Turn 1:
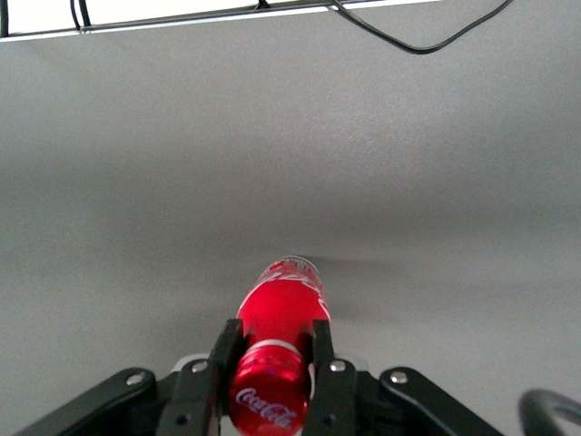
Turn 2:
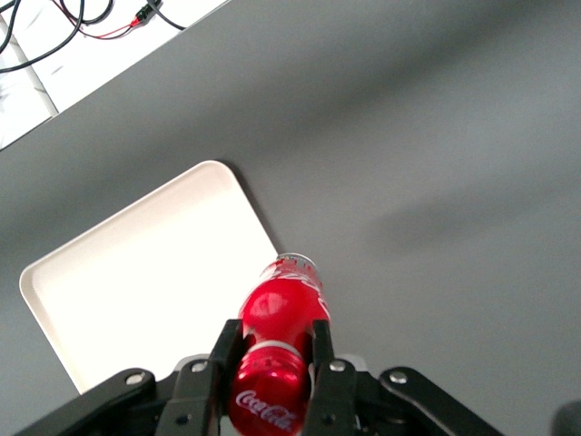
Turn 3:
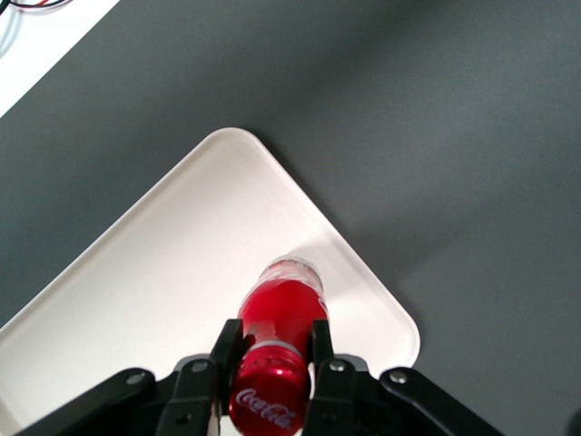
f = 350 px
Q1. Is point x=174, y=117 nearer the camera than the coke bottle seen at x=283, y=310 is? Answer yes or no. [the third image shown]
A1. No

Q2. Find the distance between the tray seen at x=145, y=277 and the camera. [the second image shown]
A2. 49.3 centimetres

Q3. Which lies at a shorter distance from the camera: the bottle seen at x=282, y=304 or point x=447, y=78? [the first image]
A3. The bottle seen at x=282, y=304

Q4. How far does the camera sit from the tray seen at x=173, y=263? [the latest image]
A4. 32.3 centimetres

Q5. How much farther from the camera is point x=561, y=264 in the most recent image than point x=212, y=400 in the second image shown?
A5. 18.8 centimetres

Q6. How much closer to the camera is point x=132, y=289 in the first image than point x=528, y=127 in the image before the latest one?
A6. 12.0 centimetres

